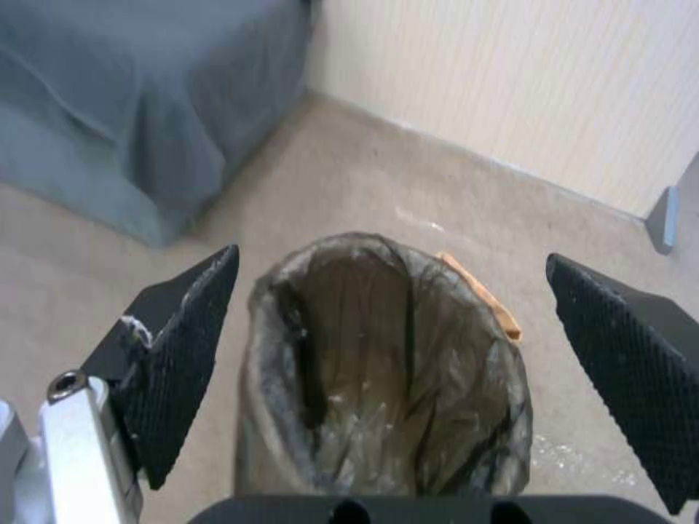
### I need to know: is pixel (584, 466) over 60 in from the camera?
Nope.

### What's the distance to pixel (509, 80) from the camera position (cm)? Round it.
110 cm.

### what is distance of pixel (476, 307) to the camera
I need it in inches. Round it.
15 in.

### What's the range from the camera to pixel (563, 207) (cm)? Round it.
111 cm.

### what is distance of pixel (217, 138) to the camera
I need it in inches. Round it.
25 in.

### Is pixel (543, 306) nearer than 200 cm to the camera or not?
Yep.

